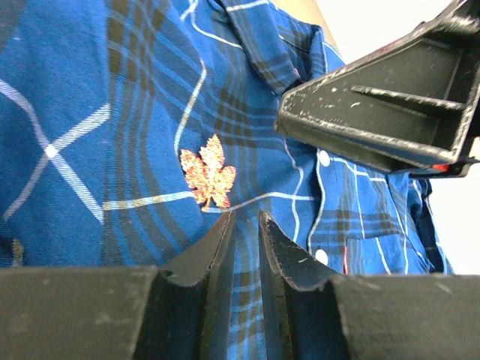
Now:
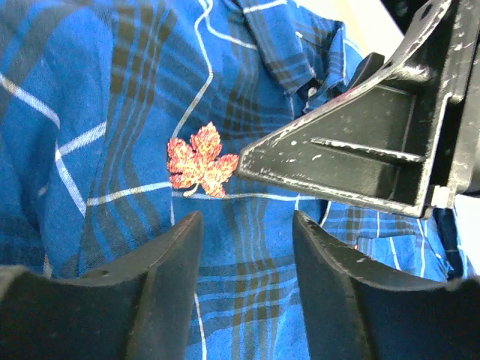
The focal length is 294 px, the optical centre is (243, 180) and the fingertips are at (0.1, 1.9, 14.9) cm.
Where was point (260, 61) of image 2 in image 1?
[246, 60]
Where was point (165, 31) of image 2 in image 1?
[158, 15]
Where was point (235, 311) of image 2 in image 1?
[239, 327]
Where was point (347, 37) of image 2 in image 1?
[325, 40]
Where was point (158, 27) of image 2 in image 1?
[151, 10]
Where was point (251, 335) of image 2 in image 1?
[256, 350]
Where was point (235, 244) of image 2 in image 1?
[238, 251]
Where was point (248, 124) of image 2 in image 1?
[239, 124]
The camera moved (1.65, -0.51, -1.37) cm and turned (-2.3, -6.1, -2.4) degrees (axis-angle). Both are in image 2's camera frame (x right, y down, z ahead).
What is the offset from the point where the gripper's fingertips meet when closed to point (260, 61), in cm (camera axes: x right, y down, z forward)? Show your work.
Same point in image 1: (246, 60)
Lens distortion: small
Corrected for the turn = (246, 60) rotated by (2.3, 6.1, 2.4) degrees = (283, 46)
Shift in x = 283 - 260 = 23 px
Pixels from centre = 283 - 243 = 40 px
Depth = (focal length * move right - pixels from centre * move ahead) / shift = (294 * 1.65 - 40 * (-1.37)) / 23 = (485.1 - (-54.8)) / 23 = 539.9 / 23 = 23.5 cm
Right of the camera = (x - centre x) * depth / focal length = (260 - 243) * 23.5 / 294 = 1.4 cm
Down from the camera = (y - centre y) * depth / focal length = (61 - 180) * 23.5 / 294 = -9.5 cm
Offset = (right, down, depth) - fingertips = (1.4, -9.5, 23.5) - (0.1, 1.9, 14.9) = (1.3, -11.4, 8.6) cm
Would the fingertips close on that exact spot? no
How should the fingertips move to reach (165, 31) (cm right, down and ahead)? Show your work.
Same point in image 1: (158, 15)
Lens distortion: small
Corrected for the turn = (158, 15) rotated by (2.3, 6.1, 2.4) degrees = (197, 0)
Shift in x = 197 - 165 = 32 px
Pixels from centre = 197 - 243 = -46 px
Depth = (focal length * move right - pixels from centre * move ahead) / shift = (294 * 1.65 - (-46) * (-1.37)) / 32 = (485.1 - 63.02) / 32 = 422.08 / 32 = 13.2 cm
Right of the camera = (x - centre x) * depth / focal length = (165 - 243) * 13.2 / 294 = -3.5 cm
Down from the camera = (y - centre y) * depth / focal length = (31 - 180) * 13.2 / 294 = -6.7 cm
Offset = (right, down, depth) - fingertips = (-3.5, -6.7, 13.2) - (0.1, 1.9, 14.9) = (-3.6, -8.6, -1.7) cm
Would the fingertips close on that exact spot? no
